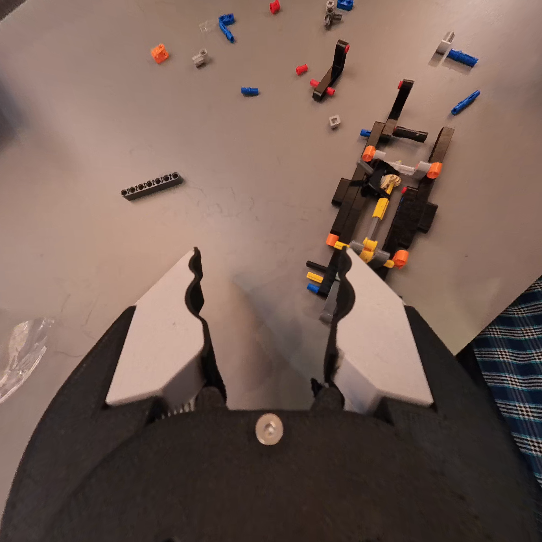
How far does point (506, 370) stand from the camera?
17.1cm

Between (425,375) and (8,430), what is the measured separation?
29.8 centimetres

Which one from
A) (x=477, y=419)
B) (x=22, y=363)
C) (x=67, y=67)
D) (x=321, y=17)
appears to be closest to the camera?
(x=477, y=419)

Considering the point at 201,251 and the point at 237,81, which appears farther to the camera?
the point at 237,81

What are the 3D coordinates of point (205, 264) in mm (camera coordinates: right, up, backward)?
(-55, 5, -190)

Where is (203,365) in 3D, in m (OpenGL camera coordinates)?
(-0.021, -0.029, -0.071)

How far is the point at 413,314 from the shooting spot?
8.4cm

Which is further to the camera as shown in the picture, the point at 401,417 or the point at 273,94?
the point at 273,94

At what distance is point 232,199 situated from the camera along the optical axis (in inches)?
7.77

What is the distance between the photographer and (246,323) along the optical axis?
17.7cm

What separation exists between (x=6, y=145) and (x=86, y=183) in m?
0.111

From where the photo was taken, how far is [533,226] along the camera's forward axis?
6.54 inches

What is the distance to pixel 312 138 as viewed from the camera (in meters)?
0.199

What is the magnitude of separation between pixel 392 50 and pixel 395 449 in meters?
0.295

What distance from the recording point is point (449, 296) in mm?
164

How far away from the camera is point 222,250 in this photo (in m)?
0.190

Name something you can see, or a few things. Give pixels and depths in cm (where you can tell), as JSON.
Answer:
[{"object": "clear plastic bag", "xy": [20, 352]}, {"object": "plaid sleeve", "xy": [516, 366], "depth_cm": 16.8}, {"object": "black lego chassis", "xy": [390, 199], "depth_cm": 18.2}]

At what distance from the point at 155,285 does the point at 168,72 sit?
25.1 centimetres
